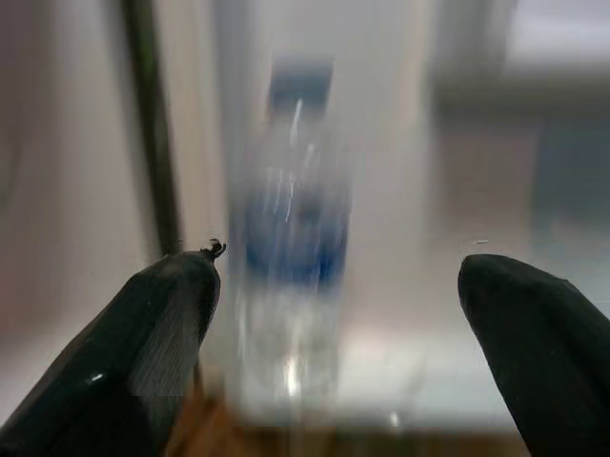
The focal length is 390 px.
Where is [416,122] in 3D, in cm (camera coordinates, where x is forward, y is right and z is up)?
(26.2, 7.3, 7.1)

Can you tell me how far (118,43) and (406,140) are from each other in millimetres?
200

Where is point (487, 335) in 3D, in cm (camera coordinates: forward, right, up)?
(8.9, 4.1, -2.5)

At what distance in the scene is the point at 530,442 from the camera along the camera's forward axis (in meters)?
0.07

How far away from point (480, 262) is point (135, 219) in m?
0.28

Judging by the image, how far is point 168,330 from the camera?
6.9 cm

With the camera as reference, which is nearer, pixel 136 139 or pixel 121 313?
pixel 121 313

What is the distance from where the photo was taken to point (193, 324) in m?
0.08

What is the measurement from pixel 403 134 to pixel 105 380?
24.4 cm

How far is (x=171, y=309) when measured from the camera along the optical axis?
0.229ft

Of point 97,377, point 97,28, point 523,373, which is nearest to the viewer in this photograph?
point 97,377

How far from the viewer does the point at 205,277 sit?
0.09 m

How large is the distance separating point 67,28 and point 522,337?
12.18 inches

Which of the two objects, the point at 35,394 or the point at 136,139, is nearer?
the point at 35,394

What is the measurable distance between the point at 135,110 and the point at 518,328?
270 mm

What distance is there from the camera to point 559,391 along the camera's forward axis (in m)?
0.07

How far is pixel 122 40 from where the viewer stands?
249 millimetres

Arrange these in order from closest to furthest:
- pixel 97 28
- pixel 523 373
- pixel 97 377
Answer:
pixel 97 377
pixel 523 373
pixel 97 28

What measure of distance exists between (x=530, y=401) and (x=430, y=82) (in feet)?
0.74

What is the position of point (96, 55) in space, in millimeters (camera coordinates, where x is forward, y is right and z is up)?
(257, -141, 115)

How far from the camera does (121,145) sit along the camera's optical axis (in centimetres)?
28.4

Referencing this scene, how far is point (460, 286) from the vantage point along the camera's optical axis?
10.3 centimetres
